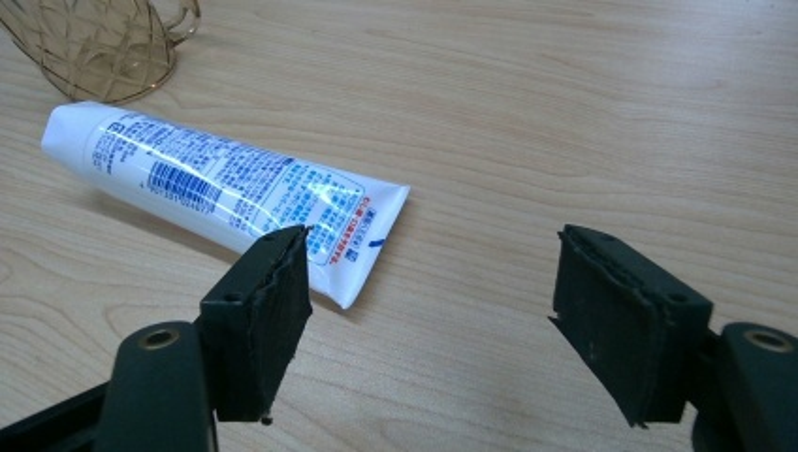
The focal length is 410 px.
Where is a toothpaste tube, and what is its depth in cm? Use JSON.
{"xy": [234, 191], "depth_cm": 15.9}
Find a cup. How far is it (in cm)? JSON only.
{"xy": [100, 42], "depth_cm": 21.8}
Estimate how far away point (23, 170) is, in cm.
21.3
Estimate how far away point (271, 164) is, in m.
0.168
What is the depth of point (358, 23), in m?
0.283
